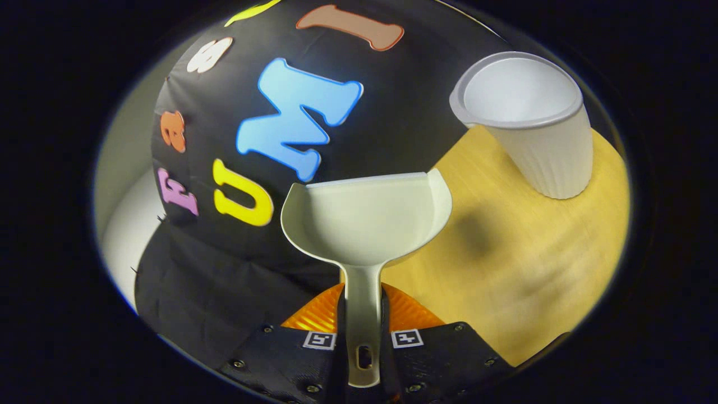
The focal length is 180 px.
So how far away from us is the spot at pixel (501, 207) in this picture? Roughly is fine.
Around 24 cm.
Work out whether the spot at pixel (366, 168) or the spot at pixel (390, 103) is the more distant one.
The spot at pixel (366, 168) is farther.
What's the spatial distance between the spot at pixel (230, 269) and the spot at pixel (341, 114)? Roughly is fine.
About 81 cm, straight-line.
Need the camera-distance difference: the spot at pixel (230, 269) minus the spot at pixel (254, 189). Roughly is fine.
The spot at pixel (230, 269) sits 21 cm further back.
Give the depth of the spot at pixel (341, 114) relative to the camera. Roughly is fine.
Somewhere near 34 cm.
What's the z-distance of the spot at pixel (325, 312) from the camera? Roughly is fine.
Looks like 9 cm.
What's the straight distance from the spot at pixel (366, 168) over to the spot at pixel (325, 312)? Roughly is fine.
I get 41 cm.
